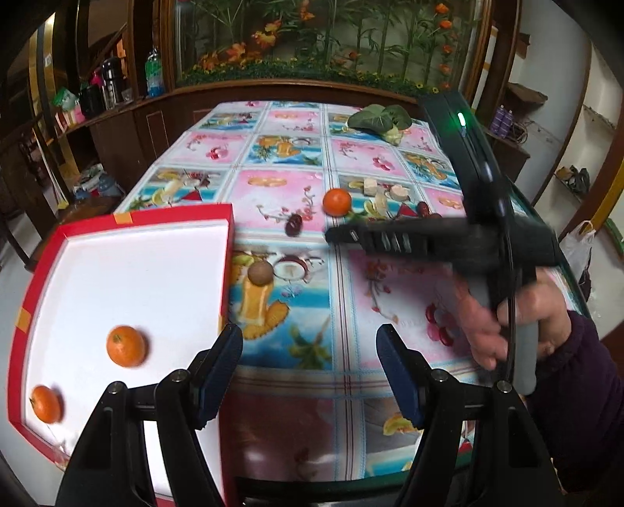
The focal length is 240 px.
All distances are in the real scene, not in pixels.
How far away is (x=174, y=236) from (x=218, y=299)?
9.9cm

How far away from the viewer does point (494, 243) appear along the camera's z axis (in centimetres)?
9.0

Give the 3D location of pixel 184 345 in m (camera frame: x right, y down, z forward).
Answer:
(-0.095, 0.062, 0.158)

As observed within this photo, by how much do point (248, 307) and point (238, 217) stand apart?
12.0cm

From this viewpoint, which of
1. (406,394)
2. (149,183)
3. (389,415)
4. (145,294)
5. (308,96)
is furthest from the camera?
(308,96)

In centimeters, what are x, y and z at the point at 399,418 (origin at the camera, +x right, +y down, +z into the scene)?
(6.8, 11.6, 14.4)

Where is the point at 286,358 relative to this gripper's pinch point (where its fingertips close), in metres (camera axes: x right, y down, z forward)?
(-0.017, 0.037, 0.042)

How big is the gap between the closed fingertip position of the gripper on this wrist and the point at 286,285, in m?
0.090

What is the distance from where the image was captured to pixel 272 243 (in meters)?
0.249

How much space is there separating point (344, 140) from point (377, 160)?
9.6 centimetres

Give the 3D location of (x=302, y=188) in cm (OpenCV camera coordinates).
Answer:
(-0.9, -10.1, 31.4)

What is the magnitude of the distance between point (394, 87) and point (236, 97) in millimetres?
904

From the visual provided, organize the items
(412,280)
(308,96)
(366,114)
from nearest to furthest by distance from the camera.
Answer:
1. (412,280)
2. (366,114)
3. (308,96)

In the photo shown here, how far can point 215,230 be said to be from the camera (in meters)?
0.238

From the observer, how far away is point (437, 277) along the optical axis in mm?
237

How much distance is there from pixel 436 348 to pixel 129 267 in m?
0.306

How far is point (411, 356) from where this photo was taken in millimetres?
85

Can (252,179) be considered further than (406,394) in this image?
Yes

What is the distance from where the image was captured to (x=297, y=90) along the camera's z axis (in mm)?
1043

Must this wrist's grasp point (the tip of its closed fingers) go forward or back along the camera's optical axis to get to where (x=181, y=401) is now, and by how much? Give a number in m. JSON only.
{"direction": "back", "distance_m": 0.071}

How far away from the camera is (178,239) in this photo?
0.740 ft

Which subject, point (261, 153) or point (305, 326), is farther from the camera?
point (261, 153)

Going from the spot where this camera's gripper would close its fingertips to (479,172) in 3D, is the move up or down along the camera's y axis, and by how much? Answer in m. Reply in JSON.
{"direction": "up", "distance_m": 0.080}

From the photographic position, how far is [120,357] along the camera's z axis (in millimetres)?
121

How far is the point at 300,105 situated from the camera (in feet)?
1.744

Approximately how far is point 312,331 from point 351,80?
139.3 cm
